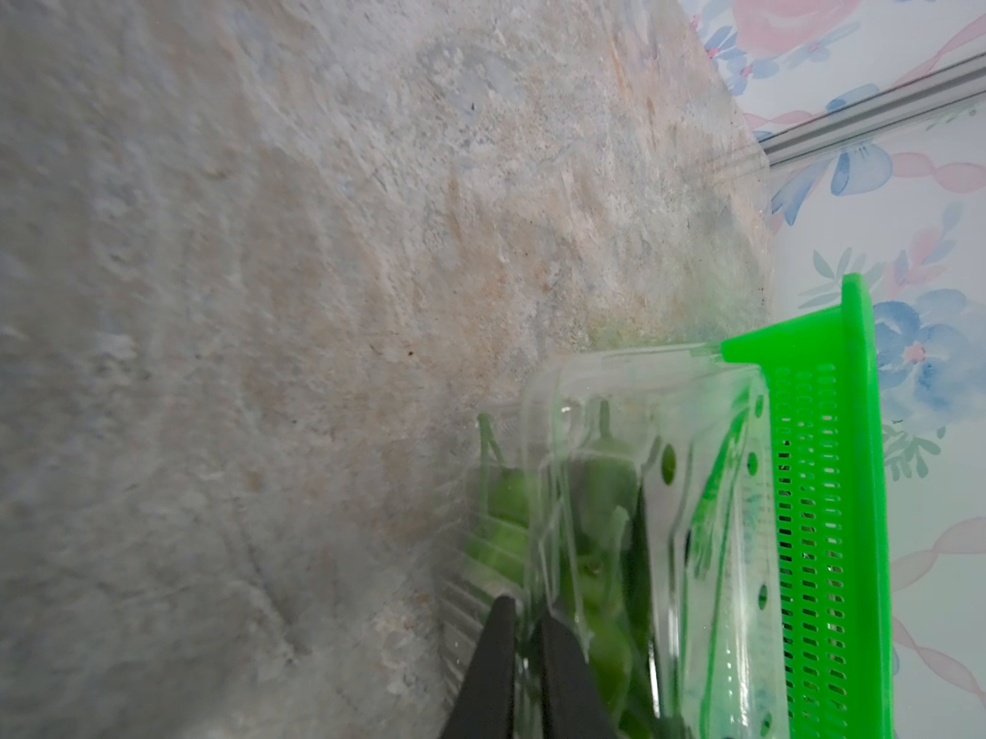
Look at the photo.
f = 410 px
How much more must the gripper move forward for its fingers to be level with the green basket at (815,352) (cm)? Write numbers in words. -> eighteen centimetres
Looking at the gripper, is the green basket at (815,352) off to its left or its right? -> right
